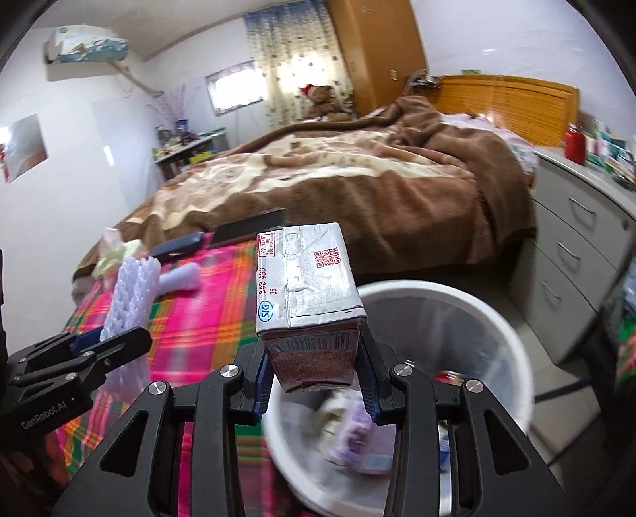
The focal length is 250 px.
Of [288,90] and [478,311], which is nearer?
[478,311]

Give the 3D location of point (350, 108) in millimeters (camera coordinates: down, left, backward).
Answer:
(-1608, -402, -2142)

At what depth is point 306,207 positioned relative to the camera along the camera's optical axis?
2.008ft

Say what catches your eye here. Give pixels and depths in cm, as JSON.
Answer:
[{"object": "milk carton", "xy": [308, 298], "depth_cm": 7.7}]

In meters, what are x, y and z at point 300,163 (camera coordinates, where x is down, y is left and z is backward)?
(-0.406, 0.046, -0.929)

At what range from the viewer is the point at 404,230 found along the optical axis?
568 mm

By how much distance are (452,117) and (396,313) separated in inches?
50.21

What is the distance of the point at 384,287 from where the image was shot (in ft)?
0.84

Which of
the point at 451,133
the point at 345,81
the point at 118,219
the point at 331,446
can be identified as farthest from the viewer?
the point at 345,81

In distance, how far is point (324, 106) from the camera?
2081mm

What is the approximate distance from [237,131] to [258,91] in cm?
50.2

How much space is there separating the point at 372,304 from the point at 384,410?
0.663ft

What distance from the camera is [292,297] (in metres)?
0.08

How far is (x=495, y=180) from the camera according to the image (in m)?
0.49

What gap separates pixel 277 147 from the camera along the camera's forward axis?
51.70 inches

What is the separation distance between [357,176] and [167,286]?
1.746ft

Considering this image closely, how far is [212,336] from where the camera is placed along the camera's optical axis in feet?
0.87

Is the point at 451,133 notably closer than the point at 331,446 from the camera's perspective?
No
